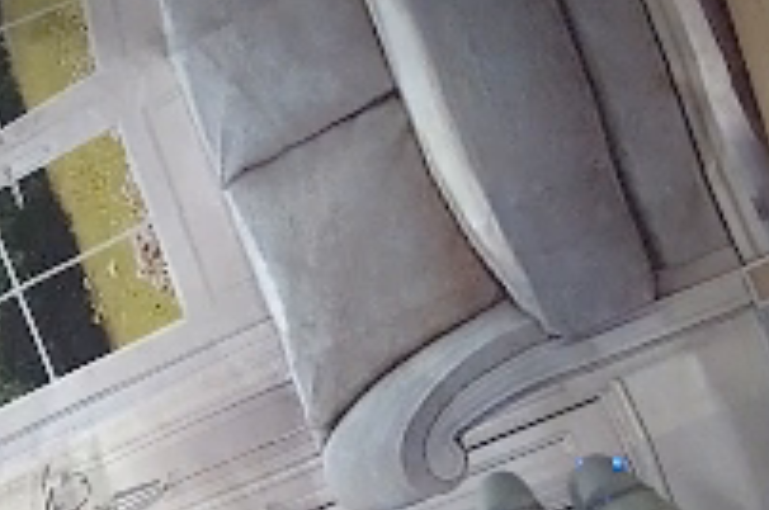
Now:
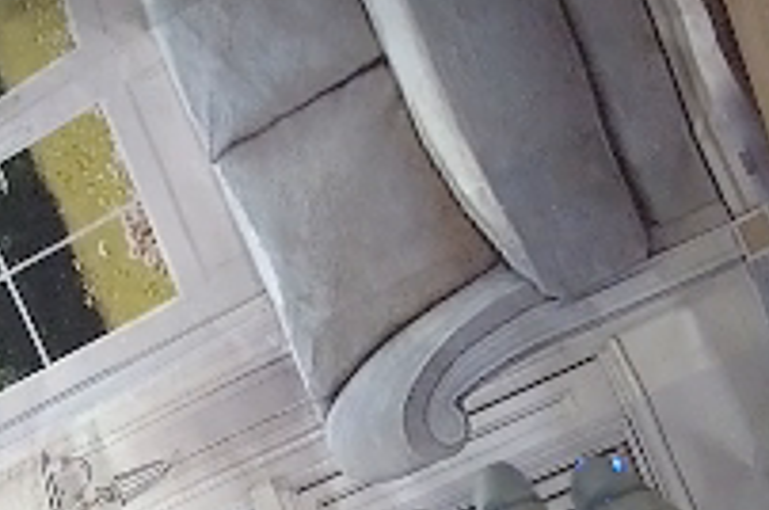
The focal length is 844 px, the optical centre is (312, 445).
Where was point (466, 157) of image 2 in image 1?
[474, 191]
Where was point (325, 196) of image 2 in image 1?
[333, 226]
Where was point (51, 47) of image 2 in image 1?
[72, 70]
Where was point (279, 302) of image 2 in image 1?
[283, 329]
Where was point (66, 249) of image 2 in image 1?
[77, 267]
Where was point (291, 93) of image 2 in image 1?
[302, 123]
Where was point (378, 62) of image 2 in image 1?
[390, 95]
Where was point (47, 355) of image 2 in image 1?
[54, 371]
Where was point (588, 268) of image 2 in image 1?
[592, 308]
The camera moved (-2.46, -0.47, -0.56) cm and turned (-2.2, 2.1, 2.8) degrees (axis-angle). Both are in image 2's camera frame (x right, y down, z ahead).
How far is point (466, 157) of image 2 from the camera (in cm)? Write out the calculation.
Match in image 1: (474, 191)
Lens distortion: small, but non-square pixels can throw off triangulation
Depth by eye ≈ 60.4 cm
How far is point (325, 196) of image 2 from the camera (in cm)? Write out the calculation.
Match in image 1: (333, 226)
Lens distortion: small, but non-square pixels can throw off triangulation
Depth by eye ≈ 63.0 cm
